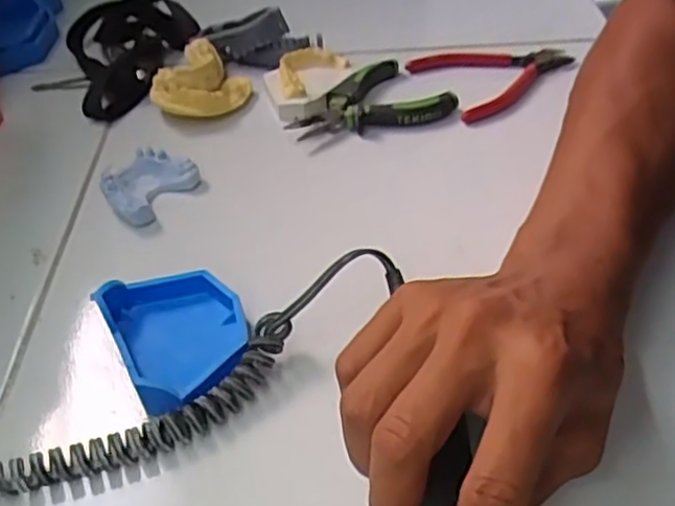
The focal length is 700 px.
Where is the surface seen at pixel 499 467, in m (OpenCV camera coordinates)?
(0.055, 0.072, 0.236)

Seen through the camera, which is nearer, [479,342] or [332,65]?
[479,342]

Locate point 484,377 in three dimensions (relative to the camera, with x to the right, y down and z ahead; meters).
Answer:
(0.054, 0.046, 0.255)

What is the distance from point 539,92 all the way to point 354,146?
0.141 metres

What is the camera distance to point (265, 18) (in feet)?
1.705

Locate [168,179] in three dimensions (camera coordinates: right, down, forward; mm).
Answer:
(-106, -46, 439)

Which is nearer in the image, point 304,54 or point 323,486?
point 323,486

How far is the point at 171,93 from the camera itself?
47.7 cm

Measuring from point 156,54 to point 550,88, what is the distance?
0.994ft

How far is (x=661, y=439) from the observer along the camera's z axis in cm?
31.0

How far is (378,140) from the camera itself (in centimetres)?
47.6

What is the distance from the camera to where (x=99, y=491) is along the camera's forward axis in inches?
11.68

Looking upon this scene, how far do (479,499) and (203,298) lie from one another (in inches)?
7.54

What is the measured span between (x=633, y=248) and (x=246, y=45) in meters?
0.324

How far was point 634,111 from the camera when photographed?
1.207 ft

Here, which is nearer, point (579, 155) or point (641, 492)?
point (641, 492)

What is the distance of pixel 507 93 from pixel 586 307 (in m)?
0.260

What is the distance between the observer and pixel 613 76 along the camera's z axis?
39.5 centimetres

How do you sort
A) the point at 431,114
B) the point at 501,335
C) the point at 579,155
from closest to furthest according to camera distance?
the point at 501,335, the point at 579,155, the point at 431,114

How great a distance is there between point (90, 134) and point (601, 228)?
35.6 cm

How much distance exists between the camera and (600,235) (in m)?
0.327

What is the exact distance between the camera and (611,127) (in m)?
0.369

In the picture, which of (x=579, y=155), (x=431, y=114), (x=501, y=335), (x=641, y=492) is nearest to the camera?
(x=501, y=335)
